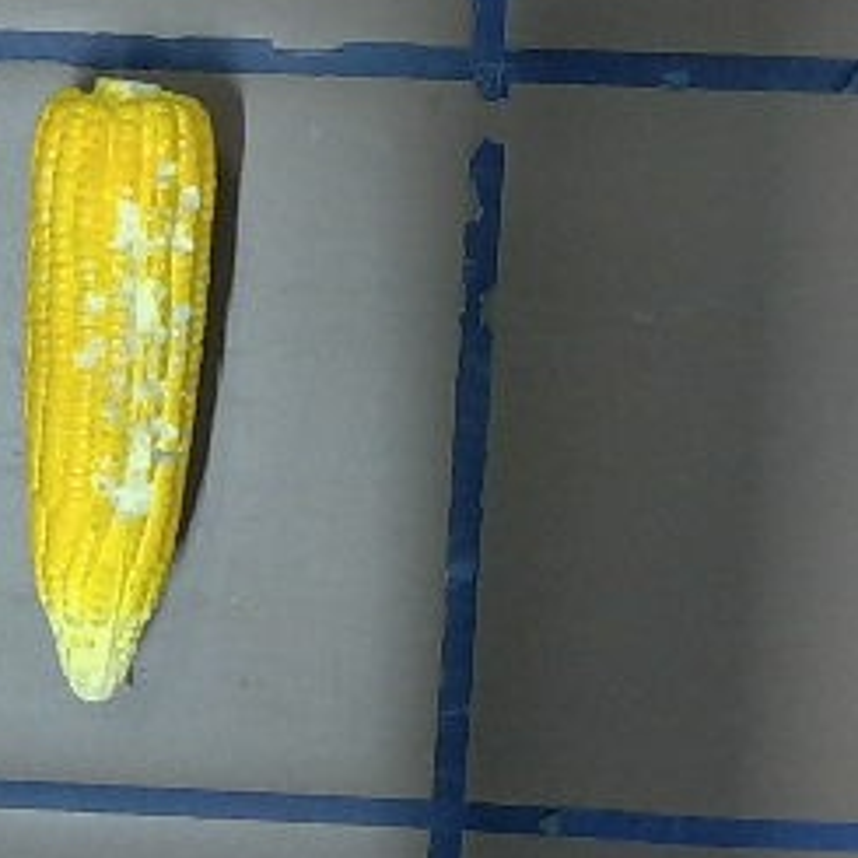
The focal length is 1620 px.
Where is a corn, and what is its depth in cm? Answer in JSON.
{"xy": [124, 155], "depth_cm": 43.1}
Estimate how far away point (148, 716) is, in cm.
51.3
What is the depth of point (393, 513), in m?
0.496
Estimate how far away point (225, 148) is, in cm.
47.5
